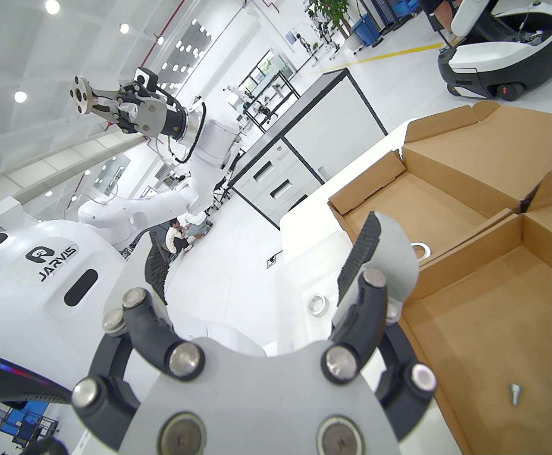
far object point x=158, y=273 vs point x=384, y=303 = Point x=158, y=273.
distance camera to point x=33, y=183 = 3796 mm.
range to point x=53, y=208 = 5016 mm.
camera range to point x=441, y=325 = 284 mm.
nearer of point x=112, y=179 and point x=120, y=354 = Point x=120, y=354.
